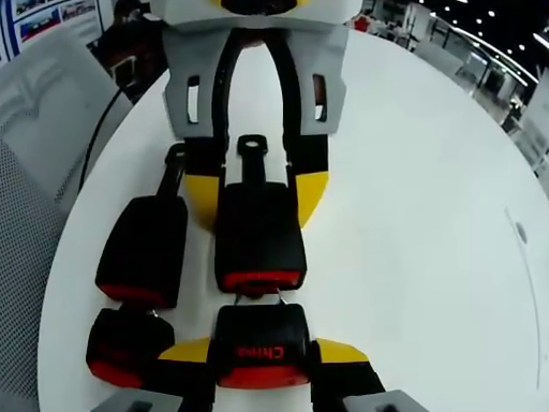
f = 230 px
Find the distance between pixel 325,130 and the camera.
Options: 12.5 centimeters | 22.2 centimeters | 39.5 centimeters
12.5 centimeters
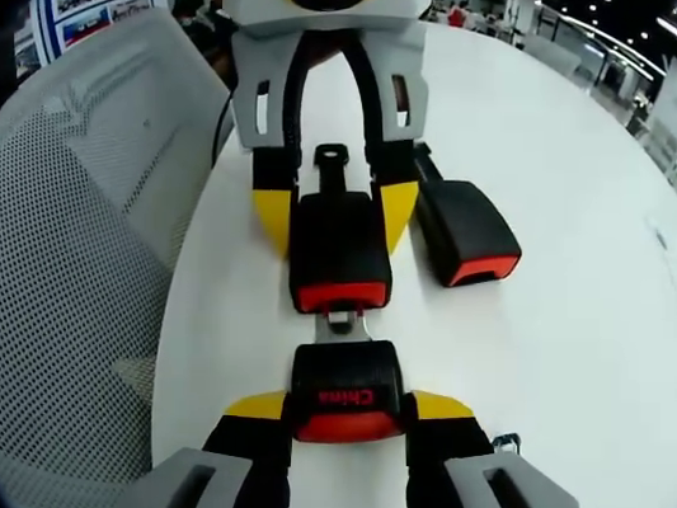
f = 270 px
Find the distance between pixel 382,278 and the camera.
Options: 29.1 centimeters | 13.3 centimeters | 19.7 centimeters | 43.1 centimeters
13.3 centimeters
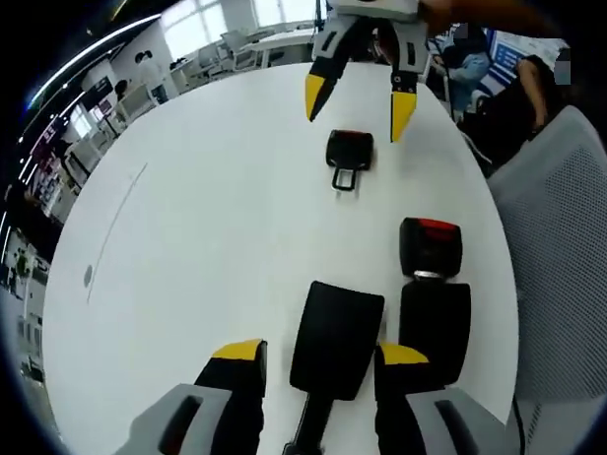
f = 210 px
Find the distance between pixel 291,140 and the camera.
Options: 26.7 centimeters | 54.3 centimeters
26.7 centimeters
